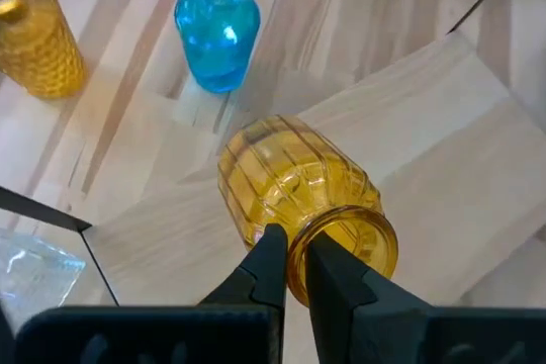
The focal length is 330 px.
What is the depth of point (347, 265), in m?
0.076
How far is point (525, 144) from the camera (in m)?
0.313
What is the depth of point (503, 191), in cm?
29.4
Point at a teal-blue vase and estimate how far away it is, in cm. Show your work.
Position in the image: (217, 23)
Edges: (183, 46), (252, 46)
Size in pixels = 252 - 183 = 69 px
Actual size ~ 5.7 cm
Depth = focal length * actual size / size in pixels = 330 * 5.7 / 69 = 27.3 cm
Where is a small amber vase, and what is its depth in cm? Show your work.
Position in the image: (293, 185)
Edges: (242, 236), (367, 179)
Size in pixels = sqrt((367 - 242)**2 + (236 - 179)**2) = 137 px
Actual size ~ 5.1 cm
Depth = focal length * actual size / size in pixels = 330 * 5.1 / 137 = 12.3 cm
